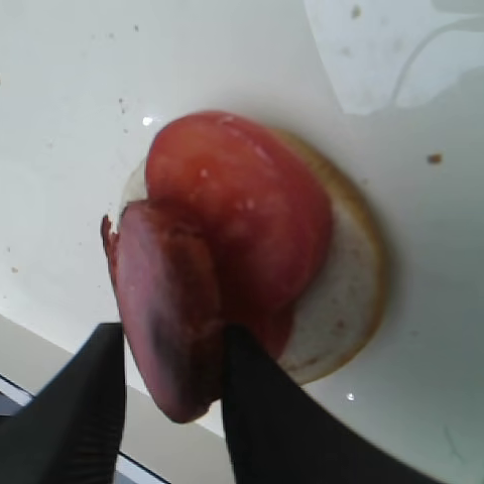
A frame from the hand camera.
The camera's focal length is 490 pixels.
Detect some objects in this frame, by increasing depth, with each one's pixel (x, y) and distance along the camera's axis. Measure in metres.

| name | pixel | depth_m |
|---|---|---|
| red tomato slice | [266, 220] | 0.124 |
| round bread slice | [343, 308] | 0.135 |

